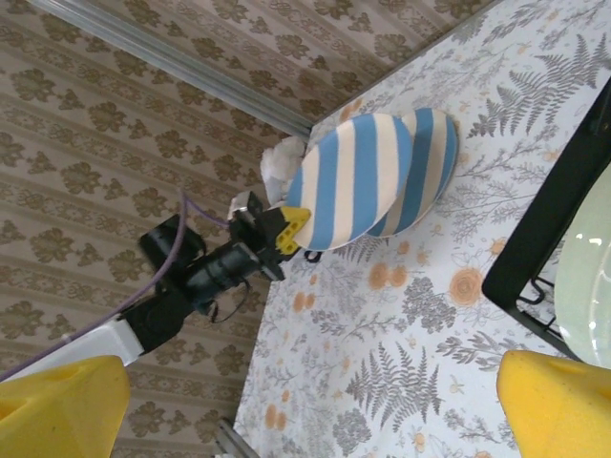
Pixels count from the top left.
In order to be centred horizontally, the white plate at <582, 298> would have to be shifted to the left.
Along the image's vertical axis, the blue-striped plate at <348, 180> is displaced from the white plate at <582, 298> in this direction: up.
the white plate at <582, 298> is the destination; in depth from the camera, the blue-striped plate at <348, 180> goes closer
From the camera's view, the hand is located, with respect to the blue-striped plate at <348, 180>, on the left.
